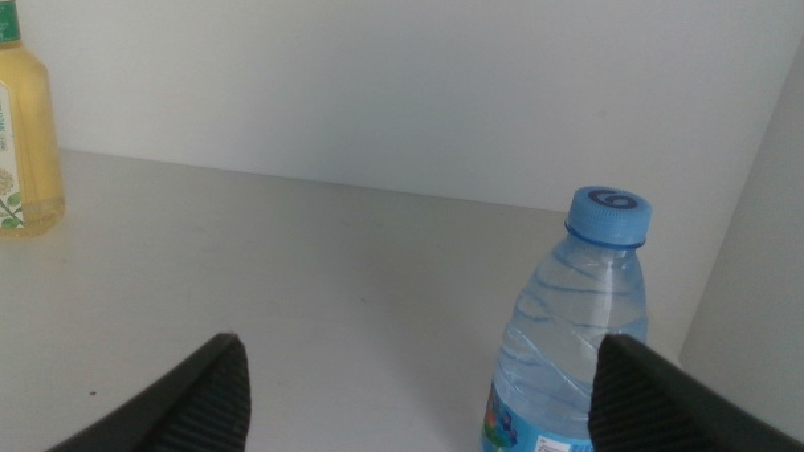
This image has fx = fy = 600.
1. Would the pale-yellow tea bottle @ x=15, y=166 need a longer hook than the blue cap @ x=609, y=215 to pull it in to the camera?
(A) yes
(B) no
(A)
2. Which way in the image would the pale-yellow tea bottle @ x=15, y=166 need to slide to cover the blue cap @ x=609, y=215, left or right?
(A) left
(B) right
(B)
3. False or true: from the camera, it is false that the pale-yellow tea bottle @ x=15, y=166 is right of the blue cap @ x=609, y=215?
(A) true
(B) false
(A)
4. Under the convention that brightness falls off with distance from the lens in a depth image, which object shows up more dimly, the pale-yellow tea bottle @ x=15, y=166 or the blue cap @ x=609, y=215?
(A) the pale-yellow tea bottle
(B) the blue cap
(A)
